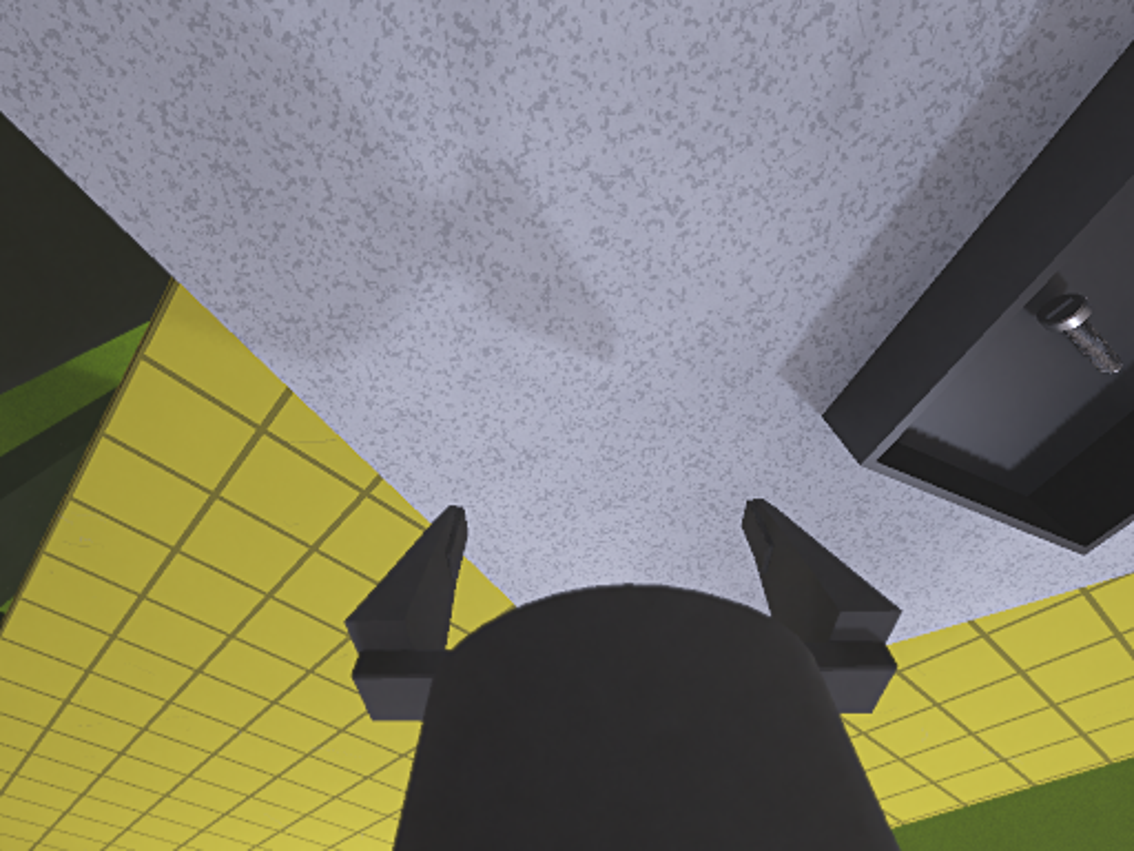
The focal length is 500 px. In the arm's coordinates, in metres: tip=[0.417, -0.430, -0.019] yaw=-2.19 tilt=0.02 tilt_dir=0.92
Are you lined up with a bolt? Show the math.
Bolt: pixel (1077, 326)
Going straight down, the gripper lands at: (598, 422)
Offset right in the picture: about 0.145 m
Offset up in the picture: about 0.038 m
Picture right, in the arm's axes = (cos(yaw), sin(yaw)) = (cos(-2.19), sin(-2.19)) = (-0.580, -0.814)
Picture up, in the arm's axes = (-sin(yaw), cos(yaw)) = (0.814, -0.580)
Move = offset right * picture right + offset up * picture up = 0.145 * (-0.580, -0.814) + 0.038 * (0.814, -0.580) = (-0.053, -0.140) m
New position = tip + move = (0.417, -0.430) + (-0.053, -0.140) = (0.364, -0.570) m
Length of the move = sqrt((-0.053)^2 + (-0.140)^2) = 0.150 m
Lined up (within 0.02 m)? 0.150 >= 0.02, so no
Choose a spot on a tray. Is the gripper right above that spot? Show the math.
Tray: pixel (1031, 384)
Going straight down, the gripper lands at: (598, 422)
Offset right in the picture: about 0.149 m
Offset up in the picture: about 0.014 m
Picture right, in the arm's axes = (cos(yaw), sin(yaw)) = (cos(-2.19), sin(-2.19)) = (-0.580, -0.814)
Picture up, in the arm's axes = (-sin(yaw), cos(yaw)) = (0.814, -0.580)
Move = offset right * picture right + offset up * picture up = 0.149 * (-0.580, -0.814) + 0.014 * (0.814, -0.580) = (-0.075, -0.129) m
New position = tip + move = (0.417, -0.430) + (-0.075, -0.129) = (0.342, -0.559) m
Length of the move = sqrt((-0.075)^2 + (-0.129)^2) = 0.149 m
Lined up (within 0.02 m)? 0.149 >= 0.02, so no
